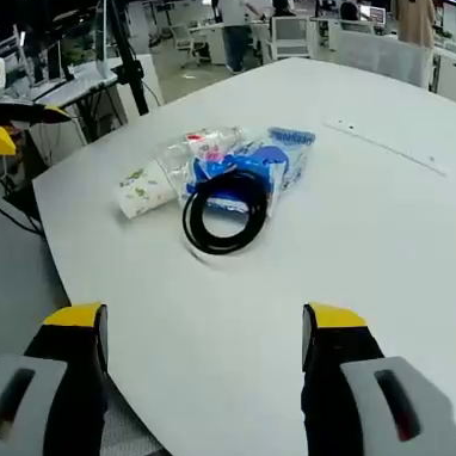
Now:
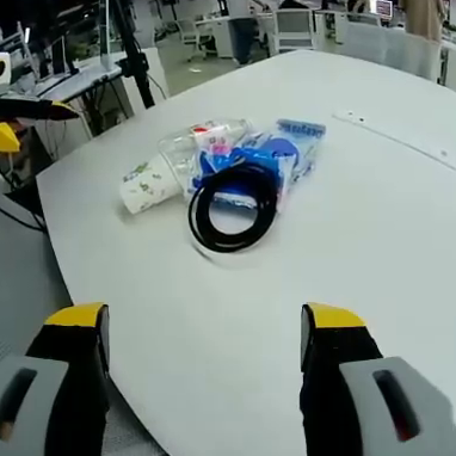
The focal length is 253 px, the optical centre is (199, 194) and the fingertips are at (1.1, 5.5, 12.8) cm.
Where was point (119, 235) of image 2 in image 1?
[116, 238]
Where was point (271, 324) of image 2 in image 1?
[265, 323]
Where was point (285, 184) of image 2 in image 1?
[276, 190]
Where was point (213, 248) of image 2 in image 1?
[206, 251]
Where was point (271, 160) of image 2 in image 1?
[262, 167]
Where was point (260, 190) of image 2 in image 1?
[252, 195]
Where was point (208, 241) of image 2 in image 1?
[202, 244]
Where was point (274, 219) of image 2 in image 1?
[265, 223]
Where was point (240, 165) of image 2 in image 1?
[232, 172]
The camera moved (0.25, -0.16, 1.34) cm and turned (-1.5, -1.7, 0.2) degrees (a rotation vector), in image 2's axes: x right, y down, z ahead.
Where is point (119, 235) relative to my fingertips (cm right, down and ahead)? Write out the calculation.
In image 1: (116, 238)
Lens distortion: small
Without the rotation = (116, 238) rotated by (1.5, 1.7, -0.2) degrees = (125, 231)
Shift in x = 125 - 119 = 6 px, too small to triangulate
Estimated depth ≈ 34.3 cm
Right of the camera ≈ -11.2 cm
Down from the camera ≈ 5.9 cm
Offset = (right, down, depth) - fingertips = (-11.2, 5.9, 34.3) - (1.1, 5.5, 12.8) = (-12.3, 0.4, 21.5) cm
Between the fingers? no
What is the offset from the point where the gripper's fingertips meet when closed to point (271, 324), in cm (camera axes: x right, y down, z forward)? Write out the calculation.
In image 1: (265, 323)
Lens distortion: too large to triangulate
Estimated depth ≈ 21.2 cm
Right of the camera ≈ 6.9 cm
Down from the camera ≈ 12.5 cm
Offset = (right, down, depth) - fingertips = (6.9, 12.5, 21.2) - (1.1, 5.5, 12.8) = (5.8, 7.0, 8.4) cm
Between the fingers? no
